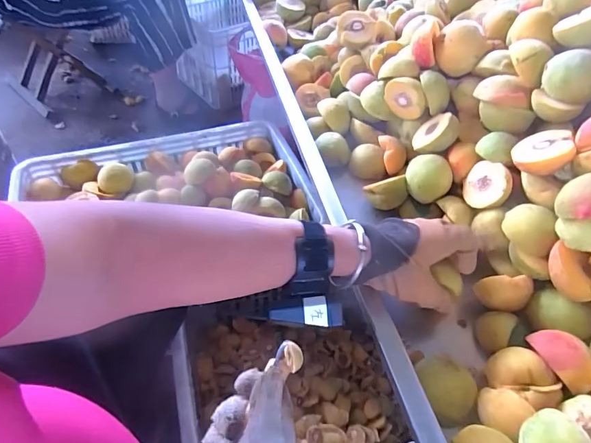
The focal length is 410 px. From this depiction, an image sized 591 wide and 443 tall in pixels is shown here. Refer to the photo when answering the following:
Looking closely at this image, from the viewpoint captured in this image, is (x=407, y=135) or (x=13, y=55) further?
(x=13, y=55)

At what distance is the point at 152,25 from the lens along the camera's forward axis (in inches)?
43.55

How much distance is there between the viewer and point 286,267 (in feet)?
1.18

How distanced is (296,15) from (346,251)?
0.72m

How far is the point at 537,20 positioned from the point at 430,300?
0.38m

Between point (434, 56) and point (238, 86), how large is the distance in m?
0.92

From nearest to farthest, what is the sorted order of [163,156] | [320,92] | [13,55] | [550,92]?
[550,92] < [320,92] < [163,156] < [13,55]

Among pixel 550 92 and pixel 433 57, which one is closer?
pixel 550 92

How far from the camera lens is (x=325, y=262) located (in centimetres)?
36.9

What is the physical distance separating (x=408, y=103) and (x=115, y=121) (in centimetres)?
115.5

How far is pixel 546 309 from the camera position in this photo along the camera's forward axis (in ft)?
1.41

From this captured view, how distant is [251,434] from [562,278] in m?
0.33

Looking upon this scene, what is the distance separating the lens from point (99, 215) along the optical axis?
30.0 centimetres

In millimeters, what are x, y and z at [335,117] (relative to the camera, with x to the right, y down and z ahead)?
(64, -167, 659)

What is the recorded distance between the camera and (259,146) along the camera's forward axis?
90.0 centimetres

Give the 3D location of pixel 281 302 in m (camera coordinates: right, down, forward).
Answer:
(-0.012, 0.073, 0.371)

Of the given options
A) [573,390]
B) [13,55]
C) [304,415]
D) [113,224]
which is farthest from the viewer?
[13,55]

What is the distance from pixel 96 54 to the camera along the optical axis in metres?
1.66

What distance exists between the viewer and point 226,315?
2.595 ft

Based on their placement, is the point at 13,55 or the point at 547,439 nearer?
the point at 547,439

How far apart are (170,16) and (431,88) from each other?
84.0 cm

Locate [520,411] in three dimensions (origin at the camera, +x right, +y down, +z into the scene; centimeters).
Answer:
(18.7, 15.8, 33.9)

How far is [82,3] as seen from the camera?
1083mm
